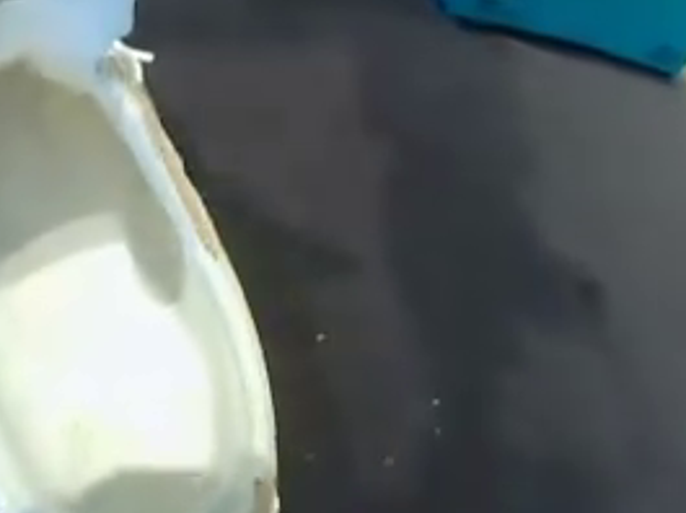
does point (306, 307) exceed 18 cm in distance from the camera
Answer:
yes
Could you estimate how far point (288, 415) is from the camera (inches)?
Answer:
9 in
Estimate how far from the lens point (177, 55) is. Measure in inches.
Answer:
11 in
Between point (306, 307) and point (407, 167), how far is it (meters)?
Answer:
0.10 m
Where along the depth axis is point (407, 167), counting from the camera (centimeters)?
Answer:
29 cm
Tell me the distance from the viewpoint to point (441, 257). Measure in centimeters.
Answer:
27 cm
